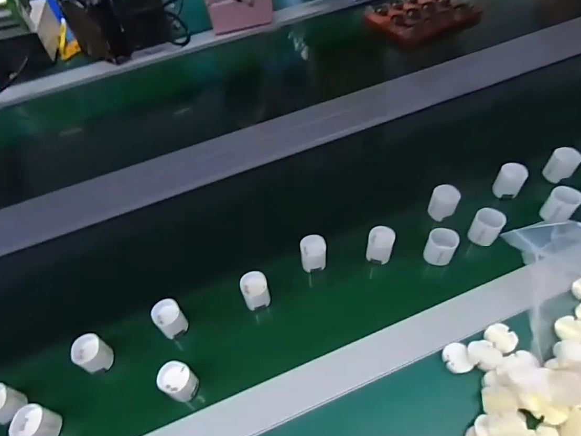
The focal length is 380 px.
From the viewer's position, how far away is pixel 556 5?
4.726ft

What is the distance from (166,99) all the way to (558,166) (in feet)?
3.088

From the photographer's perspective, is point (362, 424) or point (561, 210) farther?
point (561, 210)

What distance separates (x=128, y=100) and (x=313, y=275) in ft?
2.530

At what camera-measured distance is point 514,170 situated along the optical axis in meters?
0.493

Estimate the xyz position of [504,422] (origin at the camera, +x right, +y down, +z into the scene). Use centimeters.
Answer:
(17.6, 16.9, 31.6)

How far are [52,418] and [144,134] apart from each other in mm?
856

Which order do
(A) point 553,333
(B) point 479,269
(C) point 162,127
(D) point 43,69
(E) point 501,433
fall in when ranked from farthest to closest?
(C) point 162,127
(D) point 43,69
(B) point 479,269
(A) point 553,333
(E) point 501,433

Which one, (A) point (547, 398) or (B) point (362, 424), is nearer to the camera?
(A) point (547, 398)

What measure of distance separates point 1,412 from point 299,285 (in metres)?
0.335

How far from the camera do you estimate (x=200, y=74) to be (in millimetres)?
1135

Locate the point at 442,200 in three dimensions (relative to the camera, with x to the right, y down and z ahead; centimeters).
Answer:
(18.6, -2.1, 48.1)

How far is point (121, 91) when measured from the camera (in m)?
0.966

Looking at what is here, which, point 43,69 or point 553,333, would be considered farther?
point 43,69

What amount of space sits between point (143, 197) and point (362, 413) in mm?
430

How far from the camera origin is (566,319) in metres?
0.381

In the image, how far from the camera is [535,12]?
1.479m

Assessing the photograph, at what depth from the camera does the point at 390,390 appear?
398 millimetres

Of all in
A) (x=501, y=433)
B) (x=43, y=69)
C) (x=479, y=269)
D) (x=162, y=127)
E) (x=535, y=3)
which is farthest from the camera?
(x=535, y=3)

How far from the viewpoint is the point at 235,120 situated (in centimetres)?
127.5

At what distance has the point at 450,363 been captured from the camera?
1.198ft

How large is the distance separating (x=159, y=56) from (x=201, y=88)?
1.181ft

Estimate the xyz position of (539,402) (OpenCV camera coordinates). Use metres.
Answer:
(0.206, 0.153, 0.318)
